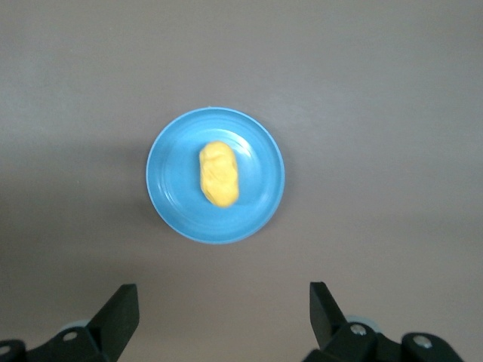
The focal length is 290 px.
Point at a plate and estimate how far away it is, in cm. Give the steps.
Pixel: (178, 199)
Endpoints: (146, 175), (284, 175)
Size in pixels = 284 − 146 = 138 px
Physical size ≈ 19.8 cm
Distance from the camera = focal length × physical size / size in pixels = 290 × 19.8 / 138 = 41.6 cm
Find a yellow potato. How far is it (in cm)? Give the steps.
Pixel: (219, 167)
Endpoints: (217, 141), (220, 206)
Size in pixels = √((220 − 217)² + (206 − 141)²) = 65 px
Physical size ≈ 8.9 cm
Distance from the camera = focal length × physical size / size in pixels = 290 × 8.9 / 65 = 39.7 cm
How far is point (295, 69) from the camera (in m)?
0.419
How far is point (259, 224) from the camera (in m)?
0.433
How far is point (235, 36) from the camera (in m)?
0.411
